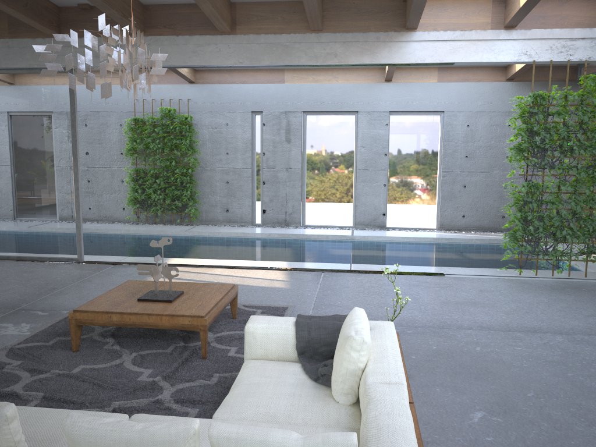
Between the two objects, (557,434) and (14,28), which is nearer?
(557,434)

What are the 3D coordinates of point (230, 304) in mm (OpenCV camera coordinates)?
(-639, 771, 4903)

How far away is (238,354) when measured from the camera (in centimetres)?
407

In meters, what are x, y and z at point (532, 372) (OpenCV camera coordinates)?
(1.72, 1.10, 3.79)

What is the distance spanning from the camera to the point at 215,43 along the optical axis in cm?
673

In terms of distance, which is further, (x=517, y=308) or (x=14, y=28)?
(x=14, y=28)

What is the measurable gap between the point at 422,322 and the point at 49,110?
5.83m

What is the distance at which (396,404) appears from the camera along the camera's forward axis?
2186 millimetres

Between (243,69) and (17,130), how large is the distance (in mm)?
5061

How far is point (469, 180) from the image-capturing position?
1072cm

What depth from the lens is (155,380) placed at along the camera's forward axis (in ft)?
11.6

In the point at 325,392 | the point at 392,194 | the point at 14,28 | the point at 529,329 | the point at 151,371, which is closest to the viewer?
the point at 325,392

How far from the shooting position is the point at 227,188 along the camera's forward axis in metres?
11.3

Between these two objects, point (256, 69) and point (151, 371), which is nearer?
point (151, 371)

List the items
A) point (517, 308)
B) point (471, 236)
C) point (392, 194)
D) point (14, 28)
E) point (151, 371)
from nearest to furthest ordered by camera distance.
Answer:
point (151, 371), point (517, 308), point (14, 28), point (471, 236), point (392, 194)

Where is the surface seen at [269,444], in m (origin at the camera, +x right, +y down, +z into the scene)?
(-0.09, 0.73, 1.70)

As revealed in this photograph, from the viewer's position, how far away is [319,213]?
11255 mm

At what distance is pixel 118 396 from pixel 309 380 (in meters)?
1.32

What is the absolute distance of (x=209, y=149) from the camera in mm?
11284

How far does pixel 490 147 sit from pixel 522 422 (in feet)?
27.6

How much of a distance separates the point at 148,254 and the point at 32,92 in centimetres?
292

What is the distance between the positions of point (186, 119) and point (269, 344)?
869 cm

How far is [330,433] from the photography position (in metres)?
1.72
